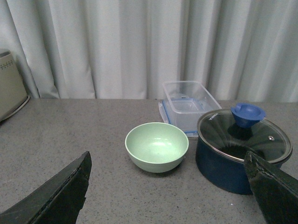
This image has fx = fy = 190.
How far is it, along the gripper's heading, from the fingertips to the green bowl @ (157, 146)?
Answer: 27.8 cm
